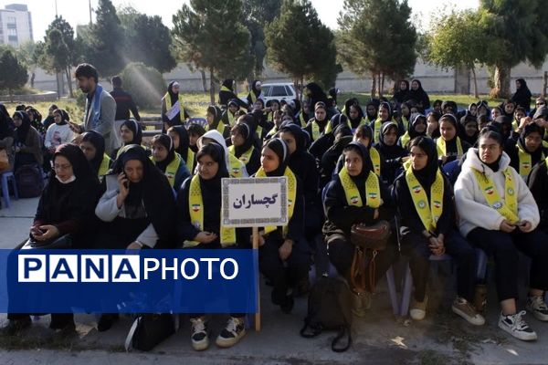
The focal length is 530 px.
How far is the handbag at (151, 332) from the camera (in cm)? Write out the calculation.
Opposite edges: (128, 331), (175, 331)
Real size ~ 33.3 cm
Apparent size = 175 - 128 = 47 px
Depth = focal length * real size / apparent size = 530 * 33.3 / 47 = 375.5 cm
